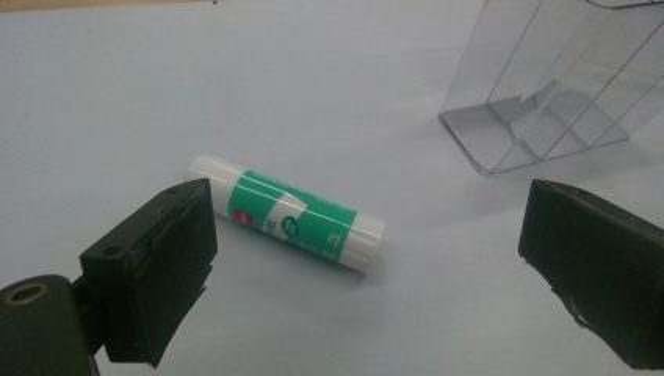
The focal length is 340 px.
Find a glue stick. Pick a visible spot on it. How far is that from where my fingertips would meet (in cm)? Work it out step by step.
Where the fingertips would meet: at (360, 210), depth: about 11.4 cm
Glue stick: at (335, 231), depth: about 14.9 cm
Ahead = object depth - fingertip depth = 14.9 - 11.4 = 3.5 cm
Right of the fingertips: about -0.8 cm
Down from the fingertips: about 1.1 cm
Distance = sqrt(ahead^2 + right^2 + down^2) = sqrt(3.5^2 + (-0.8)^2 + 1.1^2) = 3.8 cm
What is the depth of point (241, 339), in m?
0.14
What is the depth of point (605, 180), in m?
0.21
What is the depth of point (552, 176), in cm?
21.0
